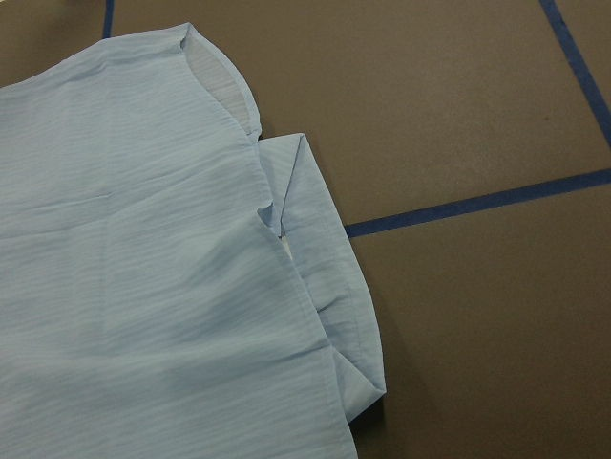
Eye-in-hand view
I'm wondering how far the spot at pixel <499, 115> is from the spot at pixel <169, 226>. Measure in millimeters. ~258 mm
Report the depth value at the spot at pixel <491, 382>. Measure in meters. ~0.248 m
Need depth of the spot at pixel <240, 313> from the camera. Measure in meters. ~0.298 m
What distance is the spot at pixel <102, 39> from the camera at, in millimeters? ~454 mm
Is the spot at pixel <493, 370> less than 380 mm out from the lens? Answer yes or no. yes
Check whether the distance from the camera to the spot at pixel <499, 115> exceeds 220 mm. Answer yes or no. yes
